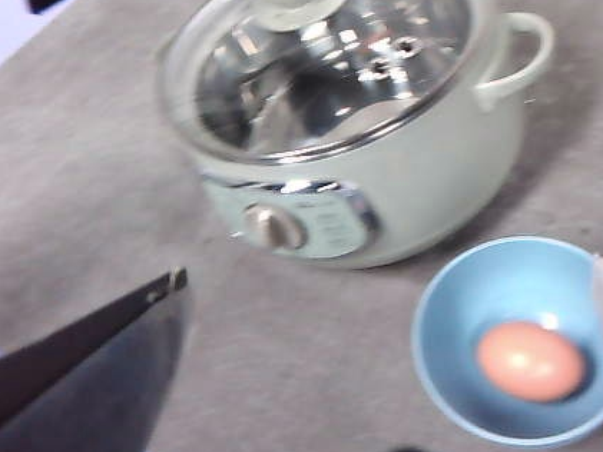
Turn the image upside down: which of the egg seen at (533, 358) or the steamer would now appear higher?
the egg
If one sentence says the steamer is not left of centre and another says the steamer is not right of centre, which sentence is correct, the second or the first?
the first
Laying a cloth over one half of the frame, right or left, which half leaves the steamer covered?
right
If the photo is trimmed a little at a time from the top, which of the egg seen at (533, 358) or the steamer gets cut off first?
the steamer
